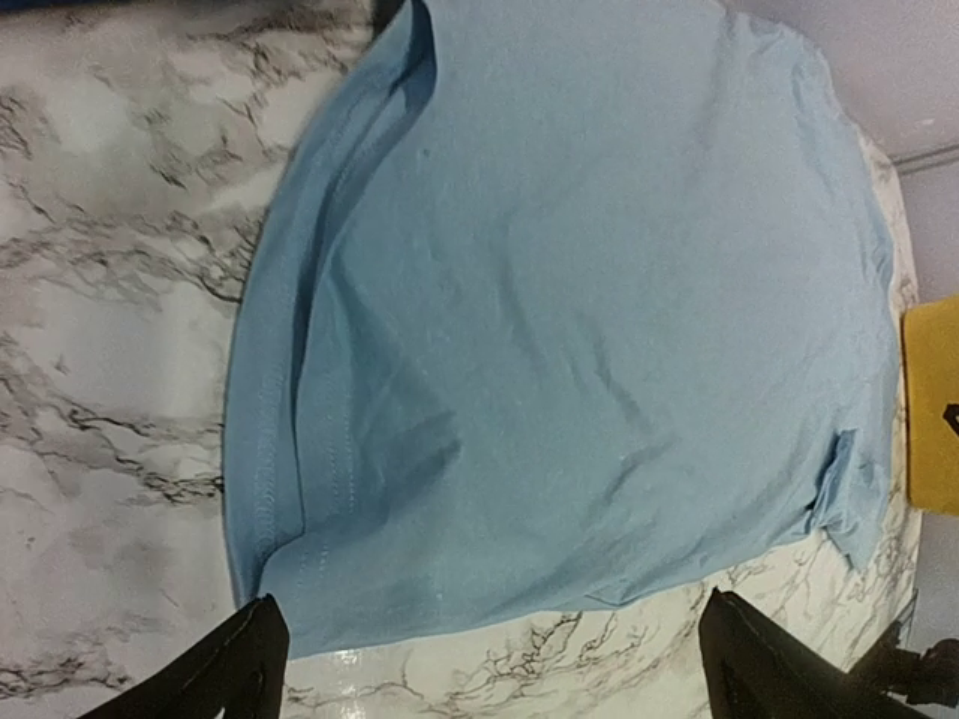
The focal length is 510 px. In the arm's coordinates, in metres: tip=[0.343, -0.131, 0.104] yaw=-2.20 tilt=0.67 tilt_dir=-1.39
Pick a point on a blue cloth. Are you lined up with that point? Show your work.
Blue cloth: at (567, 358)
Where the gripper would land if lowered vertically: (363, 518)
Offset right in the image ≈ 0.099 m
Offset up in the image ≈ 0.063 m
Image right, in the arm's axes = (cos(yaw), sin(yaw)) = (cos(-2.20), sin(-2.20)) = (-0.589, -0.808)
Image up, in the arm's axes = (-sin(yaw), cos(yaw)) = (0.808, -0.589)
Move = offset right × image right + offset up × image up = 0.099 × (-0.589, -0.808) + 0.063 × (0.808, -0.589) = (-0.007, -0.117) m
Target = tip + move = (0.343, -0.131) + (-0.007, -0.117) = (0.336, -0.248) m
Distance to move = √((-0.007)² + (-0.117)²) = 0.117 m
Lined up (within 0.02 m)? 0.117 ≥ 0.02, so no
